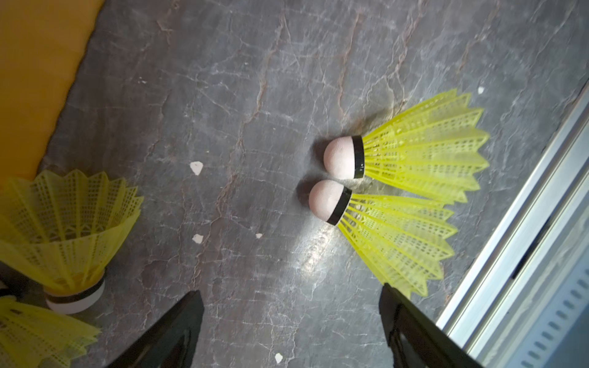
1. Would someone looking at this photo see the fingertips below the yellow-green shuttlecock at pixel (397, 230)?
Yes.
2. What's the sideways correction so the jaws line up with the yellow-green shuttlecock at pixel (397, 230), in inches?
It comes to 2.4 in to the right.
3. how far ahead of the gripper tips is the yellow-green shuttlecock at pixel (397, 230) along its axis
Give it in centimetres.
3.3 cm more.
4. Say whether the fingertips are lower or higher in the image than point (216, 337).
In the image, the fingertips appear higher than point (216, 337).
